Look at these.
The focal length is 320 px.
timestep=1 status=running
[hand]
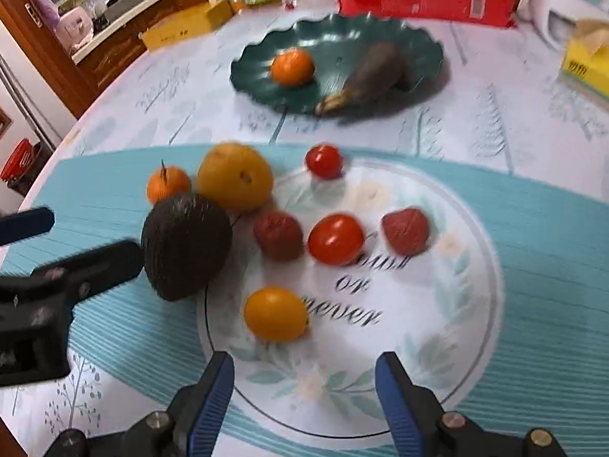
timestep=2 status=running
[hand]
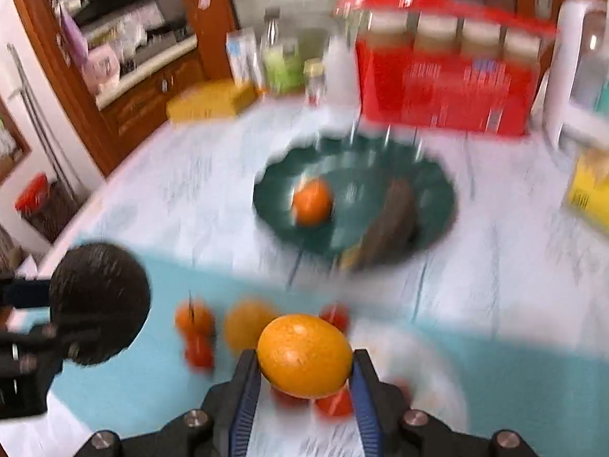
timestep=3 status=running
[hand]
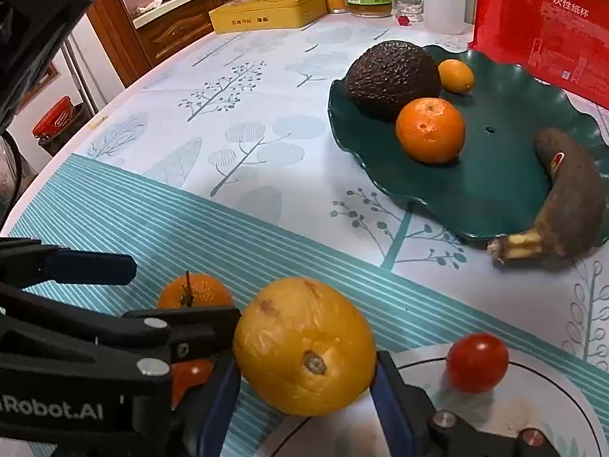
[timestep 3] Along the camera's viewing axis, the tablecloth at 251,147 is 23 cm out.
